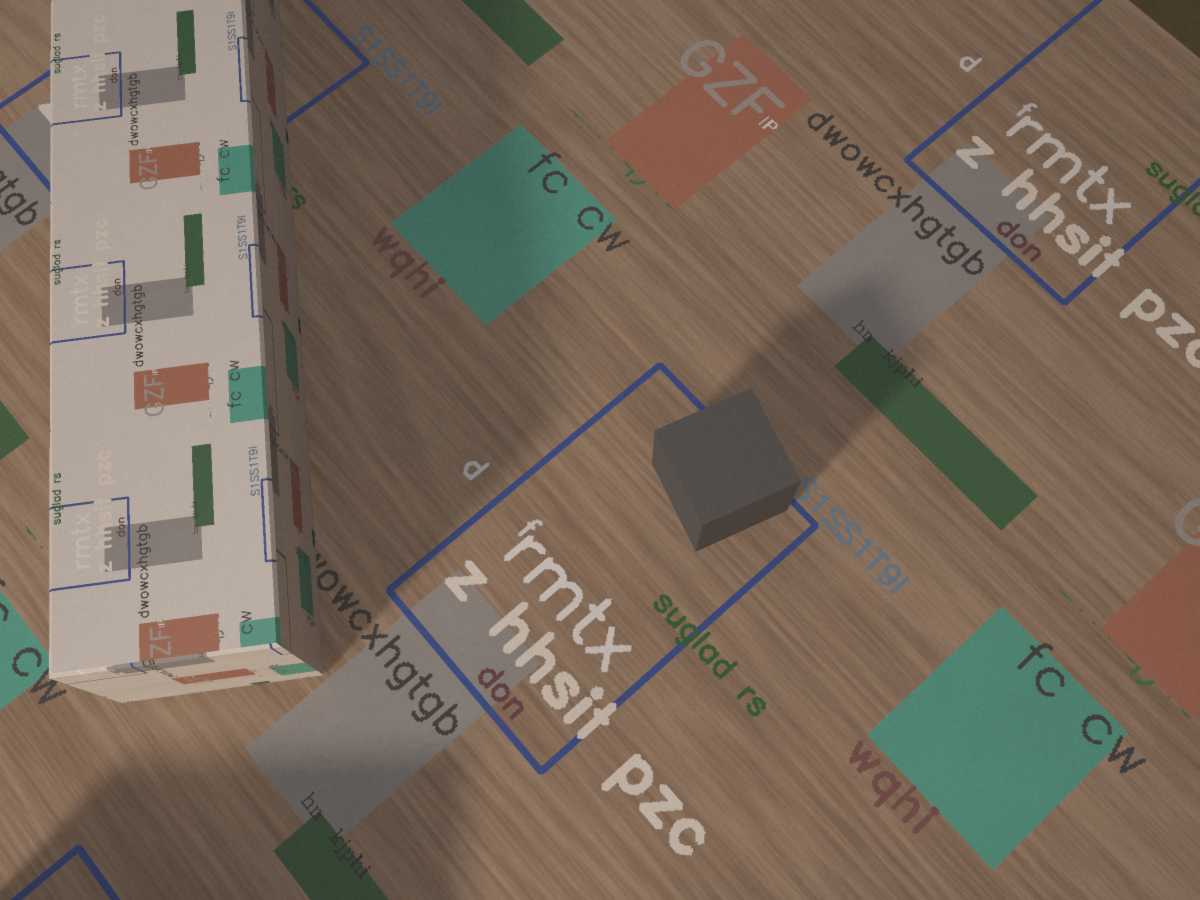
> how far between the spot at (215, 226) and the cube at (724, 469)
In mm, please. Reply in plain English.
From the spot at (215, 226) to the cube at (724, 469) it is 130 mm.
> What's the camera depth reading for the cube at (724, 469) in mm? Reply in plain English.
Judging by eye, the cube at (724, 469) is 288 mm from the camera.
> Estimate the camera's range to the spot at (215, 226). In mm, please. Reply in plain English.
The spot at (215, 226) appears at a camera distance of 291 mm.
